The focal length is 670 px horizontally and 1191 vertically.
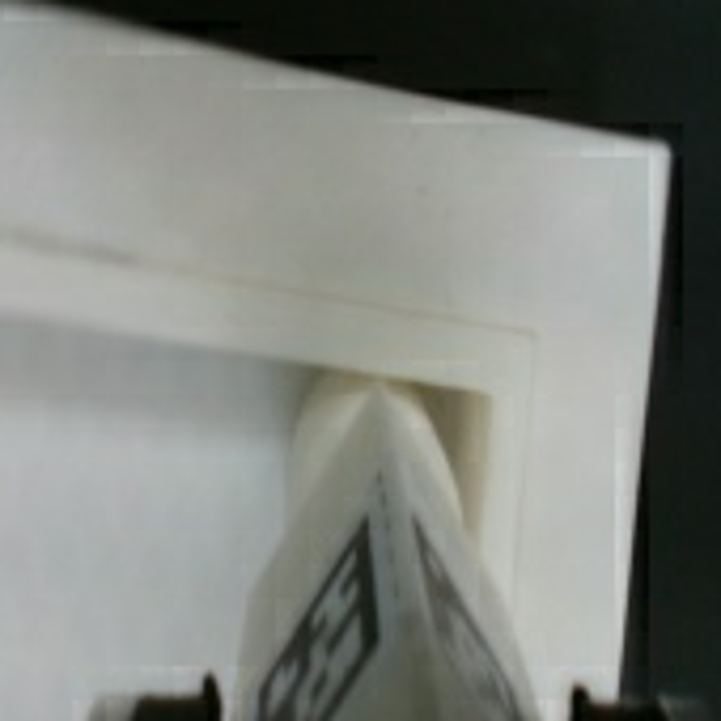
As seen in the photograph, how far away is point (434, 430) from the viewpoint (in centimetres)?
12.3

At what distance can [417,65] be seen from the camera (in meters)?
0.14

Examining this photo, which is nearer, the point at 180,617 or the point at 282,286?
the point at 282,286

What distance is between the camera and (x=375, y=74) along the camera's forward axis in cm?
13.8

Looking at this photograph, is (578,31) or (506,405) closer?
(506,405)

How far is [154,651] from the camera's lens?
14.5cm

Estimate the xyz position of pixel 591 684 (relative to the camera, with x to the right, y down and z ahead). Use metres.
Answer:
(0.042, 0.033, 0.122)

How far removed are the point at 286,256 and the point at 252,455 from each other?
0.124 ft

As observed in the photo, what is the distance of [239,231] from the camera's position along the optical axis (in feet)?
0.37

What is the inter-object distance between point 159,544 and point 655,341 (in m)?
0.11

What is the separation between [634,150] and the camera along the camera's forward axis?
0.11 metres

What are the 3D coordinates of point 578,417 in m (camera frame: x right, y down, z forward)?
(0.038, 0.006, 0.117)

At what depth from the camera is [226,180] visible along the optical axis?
4.37 inches

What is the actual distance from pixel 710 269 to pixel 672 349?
0.040 ft

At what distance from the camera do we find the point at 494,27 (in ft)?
0.45

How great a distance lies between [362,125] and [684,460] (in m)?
0.09

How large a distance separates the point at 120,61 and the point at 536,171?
0.07 m

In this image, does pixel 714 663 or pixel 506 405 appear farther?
pixel 714 663

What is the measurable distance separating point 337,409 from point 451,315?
2.4 cm

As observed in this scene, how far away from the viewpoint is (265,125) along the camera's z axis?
0.11 meters

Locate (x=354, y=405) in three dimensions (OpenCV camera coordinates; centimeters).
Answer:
(-0.1, 0.5, 12.2)
